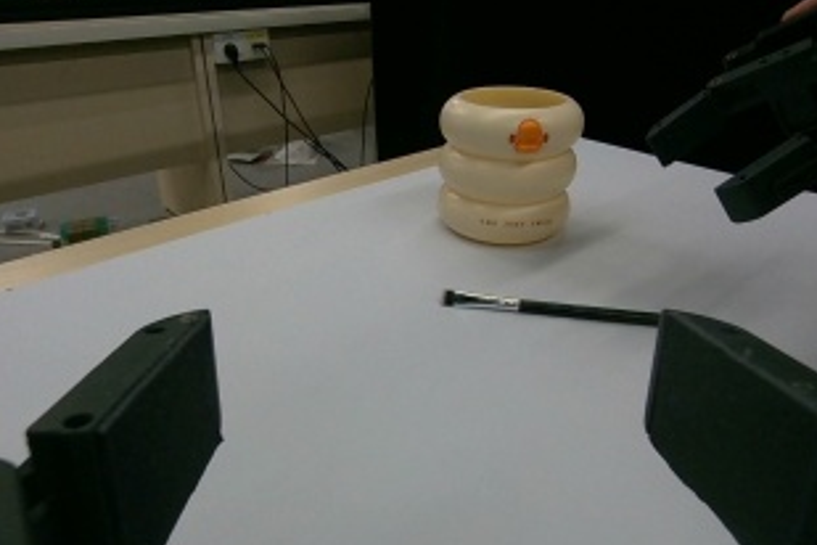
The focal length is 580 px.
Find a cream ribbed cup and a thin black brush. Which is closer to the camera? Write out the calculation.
Cream ribbed cup: pixel (511, 165), depth ≈ 39.7 cm
Thin black brush: pixel (548, 308), depth ≈ 35.4 cm
Depths: 35.4 < 39.7
Closer: thin black brush
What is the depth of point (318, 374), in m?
0.305
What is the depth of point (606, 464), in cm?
25.1
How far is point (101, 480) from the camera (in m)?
0.067
